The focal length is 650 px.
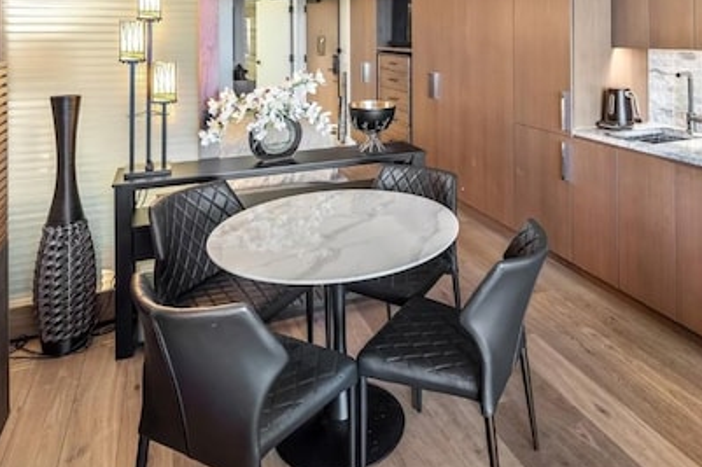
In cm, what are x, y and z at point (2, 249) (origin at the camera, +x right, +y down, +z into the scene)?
(-109, 4, 220)

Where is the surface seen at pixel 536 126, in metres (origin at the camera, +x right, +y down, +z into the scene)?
(1.26, -0.72, 4.27)

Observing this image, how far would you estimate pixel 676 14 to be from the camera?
3292 millimetres

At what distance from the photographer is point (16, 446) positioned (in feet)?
8.48

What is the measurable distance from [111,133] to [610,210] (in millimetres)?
2759

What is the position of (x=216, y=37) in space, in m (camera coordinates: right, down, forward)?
(-0.73, -1.07, 3.59)

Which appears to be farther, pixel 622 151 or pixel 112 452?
pixel 622 151

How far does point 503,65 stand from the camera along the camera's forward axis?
15.1 feet

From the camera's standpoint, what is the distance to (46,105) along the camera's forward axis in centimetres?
342

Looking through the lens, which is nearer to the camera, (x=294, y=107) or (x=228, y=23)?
(x=294, y=107)

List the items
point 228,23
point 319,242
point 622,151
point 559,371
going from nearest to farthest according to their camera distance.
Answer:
point 319,242 → point 559,371 → point 622,151 → point 228,23

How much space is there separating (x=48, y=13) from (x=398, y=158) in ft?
6.21

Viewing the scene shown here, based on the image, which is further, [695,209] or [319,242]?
[695,209]

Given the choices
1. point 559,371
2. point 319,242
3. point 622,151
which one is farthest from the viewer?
point 622,151

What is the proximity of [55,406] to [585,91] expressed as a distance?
10.6ft

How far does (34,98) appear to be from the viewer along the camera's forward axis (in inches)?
134

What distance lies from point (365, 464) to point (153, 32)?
8.25ft

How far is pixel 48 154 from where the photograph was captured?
11.3 ft

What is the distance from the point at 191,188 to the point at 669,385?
223 centimetres

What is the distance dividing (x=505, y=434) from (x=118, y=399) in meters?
1.60

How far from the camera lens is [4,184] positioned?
7.31 feet

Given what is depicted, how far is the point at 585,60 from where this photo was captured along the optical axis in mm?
3809

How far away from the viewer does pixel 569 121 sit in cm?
388
